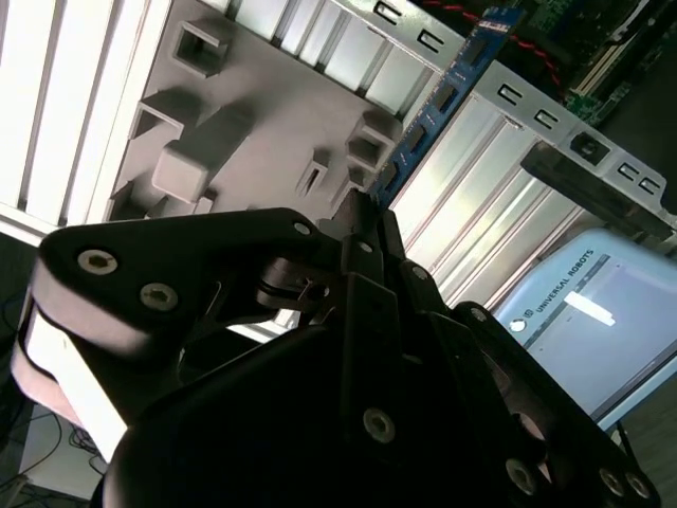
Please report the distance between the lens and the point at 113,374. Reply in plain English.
6.8 centimetres or so.
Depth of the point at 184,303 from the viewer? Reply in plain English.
Looks like 7.4 centimetres.
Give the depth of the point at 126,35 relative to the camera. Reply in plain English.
33.2 centimetres, roughly.
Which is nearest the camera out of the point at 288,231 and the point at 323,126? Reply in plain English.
I'd say the point at 288,231.
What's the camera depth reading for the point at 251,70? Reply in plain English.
Looks like 34.0 centimetres.
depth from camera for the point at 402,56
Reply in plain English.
That's 33.6 centimetres.
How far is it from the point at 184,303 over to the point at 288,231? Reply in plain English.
Straight line: 4.0 centimetres.
